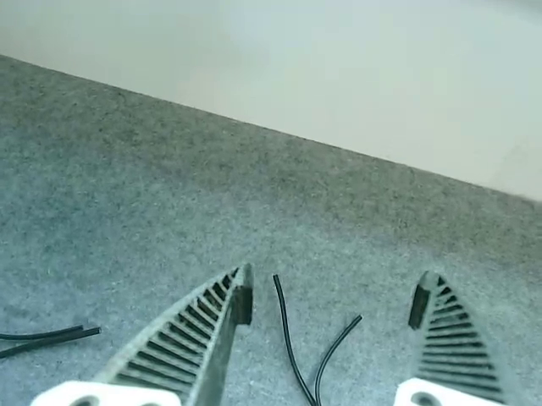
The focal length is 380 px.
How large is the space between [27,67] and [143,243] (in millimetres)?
272

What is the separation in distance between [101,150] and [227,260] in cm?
18.3

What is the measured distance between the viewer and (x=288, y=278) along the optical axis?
0.361m

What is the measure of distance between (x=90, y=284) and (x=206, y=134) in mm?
196

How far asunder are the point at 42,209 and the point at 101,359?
0.513 ft

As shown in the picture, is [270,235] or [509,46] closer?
[509,46]

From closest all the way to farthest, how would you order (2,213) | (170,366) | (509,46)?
1. (170,366)
2. (509,46)
3. (2,213)

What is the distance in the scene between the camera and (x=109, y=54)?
1.356ft

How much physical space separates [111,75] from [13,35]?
114 mm

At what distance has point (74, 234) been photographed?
36.0 cm

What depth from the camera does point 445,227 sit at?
40.4 centimetres

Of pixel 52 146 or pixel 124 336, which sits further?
pixel 52 146

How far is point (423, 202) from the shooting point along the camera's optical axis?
0.415 meters

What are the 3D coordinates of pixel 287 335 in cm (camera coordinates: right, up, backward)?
(0.5, -11.6, -33.6)

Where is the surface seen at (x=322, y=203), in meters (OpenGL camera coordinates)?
(0.042, 0.000, -0.401)

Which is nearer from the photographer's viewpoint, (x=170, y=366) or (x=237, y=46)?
(x=170, y=366)

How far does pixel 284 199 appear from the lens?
1.311 ft

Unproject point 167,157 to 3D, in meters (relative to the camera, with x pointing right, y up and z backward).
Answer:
(-0.124, 0.049, -0.413)

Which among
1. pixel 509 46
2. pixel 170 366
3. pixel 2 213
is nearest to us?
pixel 170 366

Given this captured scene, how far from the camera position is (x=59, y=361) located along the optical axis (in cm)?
30.8

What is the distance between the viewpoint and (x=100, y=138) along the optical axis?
414 mm

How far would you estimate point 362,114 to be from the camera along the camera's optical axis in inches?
15.45

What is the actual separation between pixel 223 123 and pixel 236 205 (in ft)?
0.357
